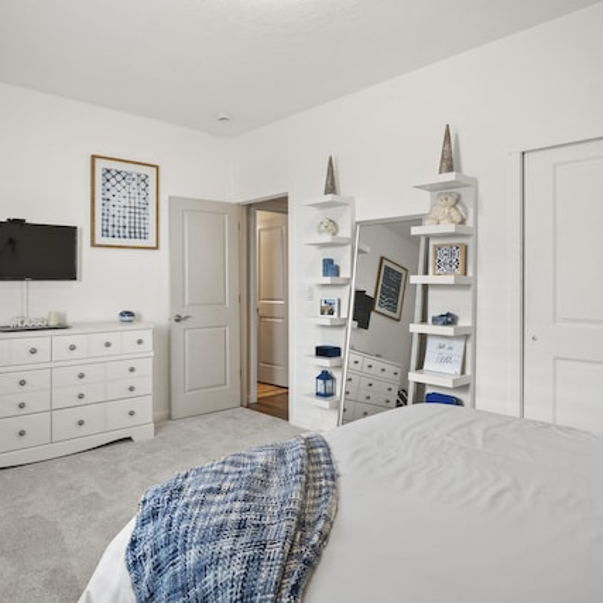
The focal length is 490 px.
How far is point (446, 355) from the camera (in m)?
3.186
